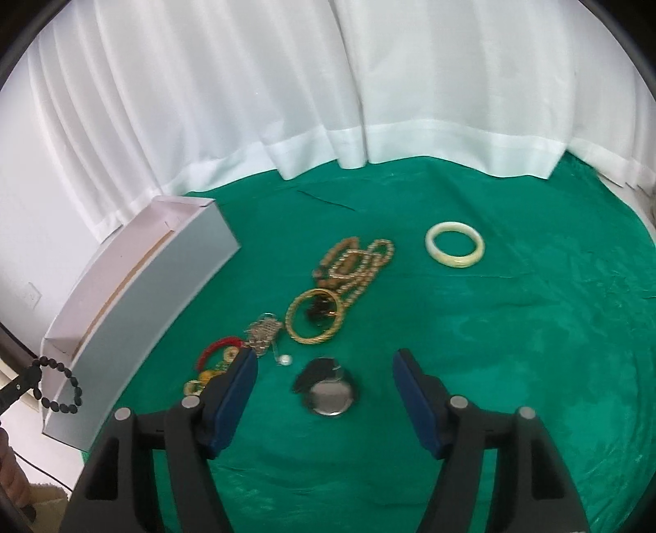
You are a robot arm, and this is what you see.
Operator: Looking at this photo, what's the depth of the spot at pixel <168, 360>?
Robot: Roughly 28.2 centimeters.
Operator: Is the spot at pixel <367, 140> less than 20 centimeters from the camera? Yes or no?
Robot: no
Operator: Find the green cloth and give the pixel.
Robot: <513, 349>
